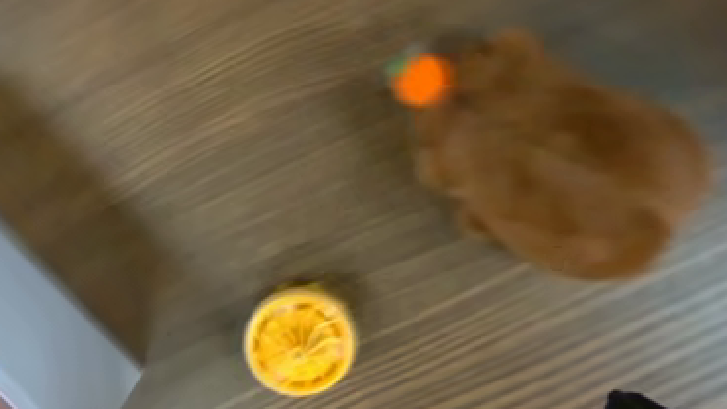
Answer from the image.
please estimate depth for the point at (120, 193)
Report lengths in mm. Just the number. 308
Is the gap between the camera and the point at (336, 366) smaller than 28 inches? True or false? True.
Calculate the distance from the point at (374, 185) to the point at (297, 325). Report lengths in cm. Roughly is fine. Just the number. 8
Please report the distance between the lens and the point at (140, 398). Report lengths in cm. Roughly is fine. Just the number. 32
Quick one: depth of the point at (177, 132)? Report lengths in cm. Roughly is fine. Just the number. 31
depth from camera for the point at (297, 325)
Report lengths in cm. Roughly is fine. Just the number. 30
